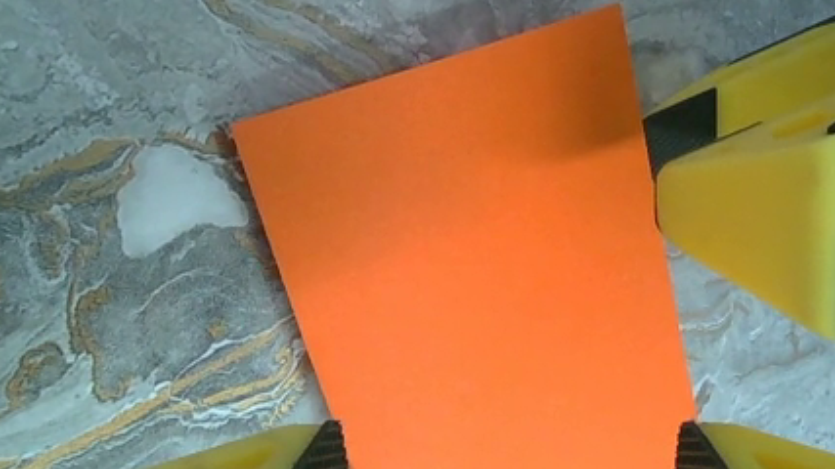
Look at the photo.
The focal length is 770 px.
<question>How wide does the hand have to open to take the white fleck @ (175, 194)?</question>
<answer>about 0.017 m</answer>
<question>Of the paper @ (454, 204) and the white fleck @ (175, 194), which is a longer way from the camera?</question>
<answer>the paper</answer>
